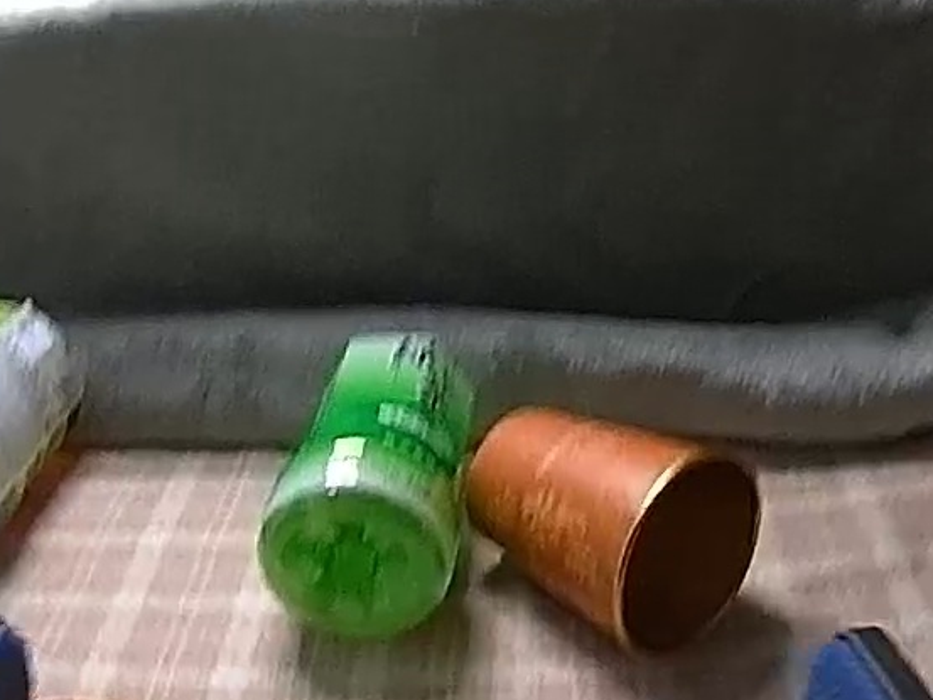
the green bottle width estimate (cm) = 6
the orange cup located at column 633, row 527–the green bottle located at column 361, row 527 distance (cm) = 9
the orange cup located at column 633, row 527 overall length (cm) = 10
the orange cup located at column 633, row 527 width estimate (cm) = 6
